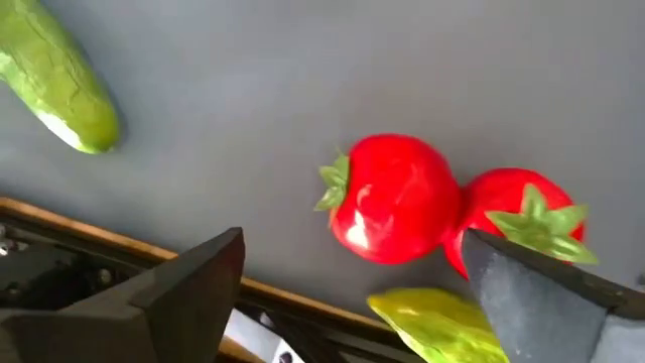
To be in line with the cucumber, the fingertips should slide 0.154 meters to the left.
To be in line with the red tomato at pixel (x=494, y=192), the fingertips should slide 0.073 meters to the right.
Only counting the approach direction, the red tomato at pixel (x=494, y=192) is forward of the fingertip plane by 0.054 meters.
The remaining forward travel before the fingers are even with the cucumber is 0.079 meters.
